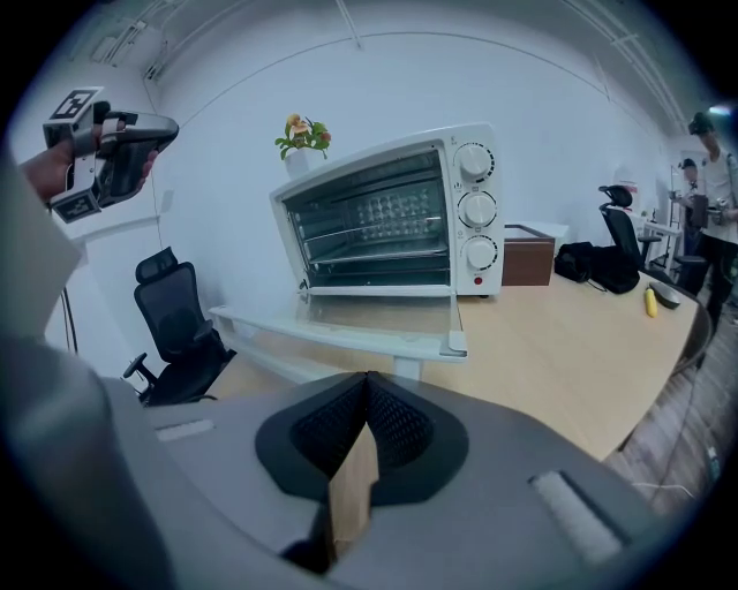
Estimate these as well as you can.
(1) Let me check the distance from pixel (337, 239) to the oven near (385, 225).
Solution: My estimate is 5.8 in.
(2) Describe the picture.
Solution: A fisheye view from a gripper shows a white toaster oven with its door open on a light table, with a potted plant on top, office chairs around and people in the background at right.
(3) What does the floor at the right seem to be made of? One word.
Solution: Wood
(4) Pixel (317, 219) and the oven near (385, 225): which is further from the camera?
Solution: Farther: the oven near (385, 225)
(5) Depth-wise, how much farther is pixel (337, 239) than pixel (294, 242)?
Solution: Looks like 5.0 in.
(6) How much distance separates the camera from pixel (415, 304)?
Solution: The camera is 12.4 in from pixel (415, 304).
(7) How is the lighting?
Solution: The room is brightly and fairly evenly lit, with dark corners from the fisheye lens.
